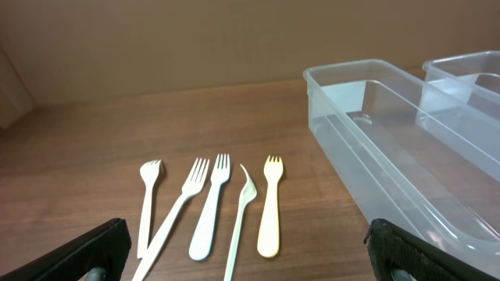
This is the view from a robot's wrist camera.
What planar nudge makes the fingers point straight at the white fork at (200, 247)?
Needs 5.2 cm to the left and 14.5 cm down to point at the white fork at (200, 247).
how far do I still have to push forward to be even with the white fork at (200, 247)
Roughly 11.9 cm ahead of the tips.
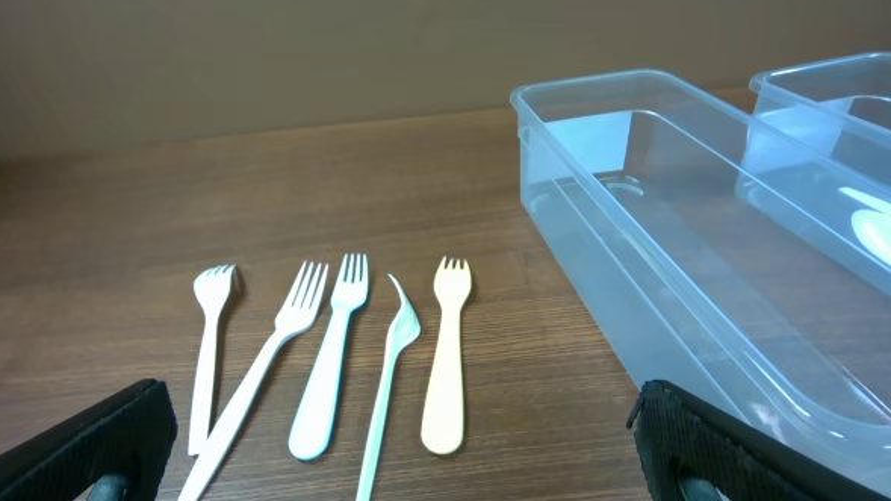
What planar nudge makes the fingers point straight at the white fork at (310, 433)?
Needs 5.2 cm to the left and 14.4 cm down to point at the white fork at (310, 433).
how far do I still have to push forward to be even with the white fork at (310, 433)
Roughly 12.0 cm ahead of the tips.
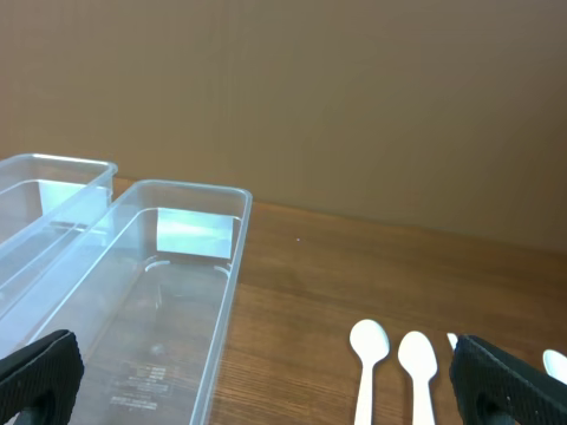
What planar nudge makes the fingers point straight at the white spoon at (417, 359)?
Needs 13.5 cm to the right and 19.1 cm down to point at the white spoon at (417, 359).
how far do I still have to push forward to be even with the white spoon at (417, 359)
Roughly 18.5 cm ahead of the tips.
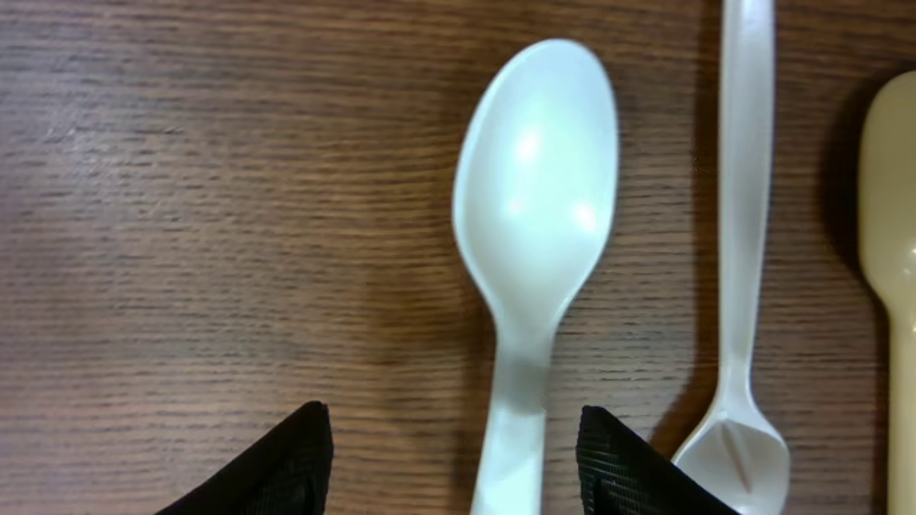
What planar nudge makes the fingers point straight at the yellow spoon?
Needs 9.2 cm to the right and 5.4 cm up to point at the yellow spoon.
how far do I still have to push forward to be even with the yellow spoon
Roughly 2.8 cm ahead of the tips.
